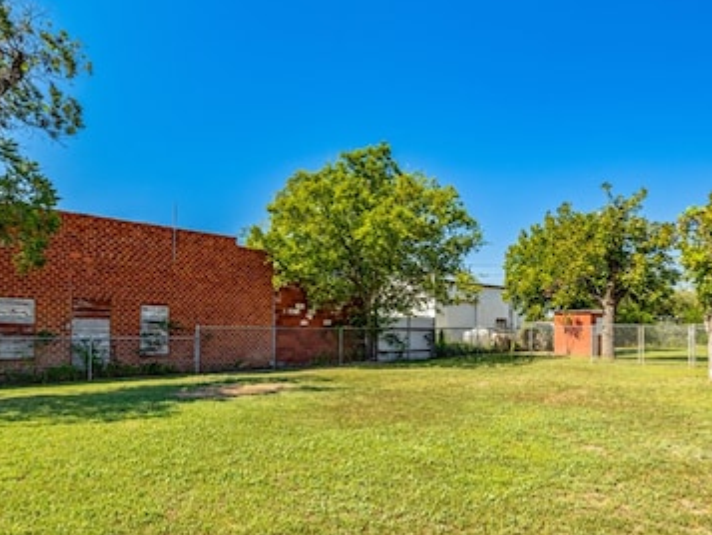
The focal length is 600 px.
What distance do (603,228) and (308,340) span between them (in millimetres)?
13585

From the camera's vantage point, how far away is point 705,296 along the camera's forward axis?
13.3 m

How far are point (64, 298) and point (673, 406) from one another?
1455cm

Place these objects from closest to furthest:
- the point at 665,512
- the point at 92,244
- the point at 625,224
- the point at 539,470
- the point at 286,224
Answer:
the point at 665,512 < the point at 539,470 < the point at 92,244 < the point at 286,224 < the point at 625,224

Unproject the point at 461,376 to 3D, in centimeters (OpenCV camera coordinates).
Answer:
(276, 283, 1517)

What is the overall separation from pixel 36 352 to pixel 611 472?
14.4 m

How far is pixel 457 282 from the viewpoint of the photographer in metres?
21.4

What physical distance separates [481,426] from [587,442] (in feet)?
4.85

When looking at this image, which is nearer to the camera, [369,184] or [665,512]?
[665,512]

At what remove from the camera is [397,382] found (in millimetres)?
13690

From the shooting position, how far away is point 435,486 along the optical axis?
16.0 feet

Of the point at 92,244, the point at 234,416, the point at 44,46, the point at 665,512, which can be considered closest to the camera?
the point at 665,512

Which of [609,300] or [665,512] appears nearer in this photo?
[665,512]

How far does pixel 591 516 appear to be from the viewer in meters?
4.05

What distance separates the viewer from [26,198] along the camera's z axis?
11613 mm

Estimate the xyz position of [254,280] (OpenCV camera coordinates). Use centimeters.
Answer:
(-335, 51, 2052)

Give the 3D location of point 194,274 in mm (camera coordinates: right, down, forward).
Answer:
(-4945, 289, 19072)

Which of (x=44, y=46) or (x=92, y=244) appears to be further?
(x=92, y=244)

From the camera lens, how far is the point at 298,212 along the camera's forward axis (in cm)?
2008

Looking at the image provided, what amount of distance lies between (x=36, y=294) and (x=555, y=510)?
14986 mm

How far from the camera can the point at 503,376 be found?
14975 mm

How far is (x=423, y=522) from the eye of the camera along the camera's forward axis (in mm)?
4006

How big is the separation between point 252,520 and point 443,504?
1422 mm
